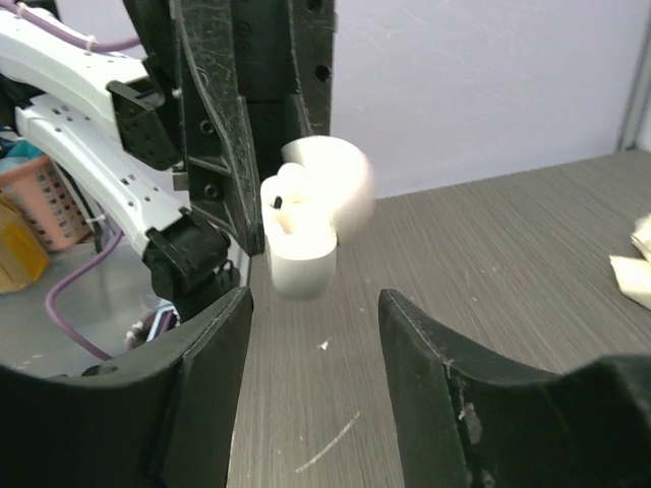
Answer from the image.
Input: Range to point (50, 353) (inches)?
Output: 21.0
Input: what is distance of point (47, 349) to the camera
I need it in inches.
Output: 21.3
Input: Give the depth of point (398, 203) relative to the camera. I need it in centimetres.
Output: 69.4
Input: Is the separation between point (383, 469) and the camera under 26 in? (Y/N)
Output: Y
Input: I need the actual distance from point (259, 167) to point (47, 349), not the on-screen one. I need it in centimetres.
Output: 51.5
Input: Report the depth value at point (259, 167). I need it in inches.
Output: 7.9
